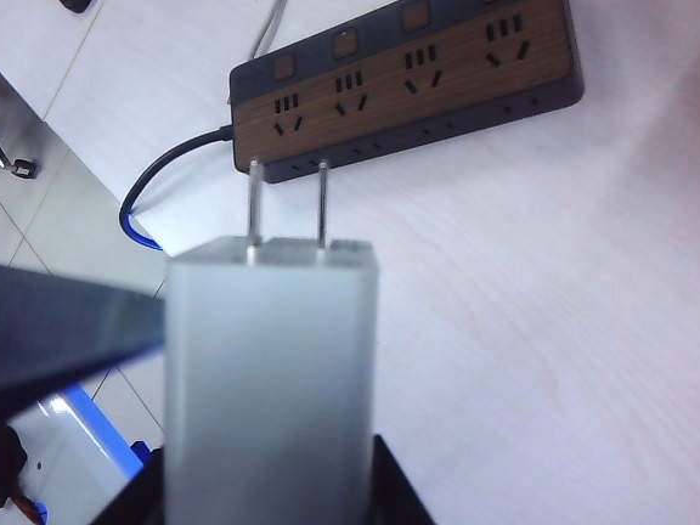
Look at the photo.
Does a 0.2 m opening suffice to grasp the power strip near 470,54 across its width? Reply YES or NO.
YES

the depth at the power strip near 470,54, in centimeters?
about 27.0 cm

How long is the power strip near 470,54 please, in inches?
about 7.7 in

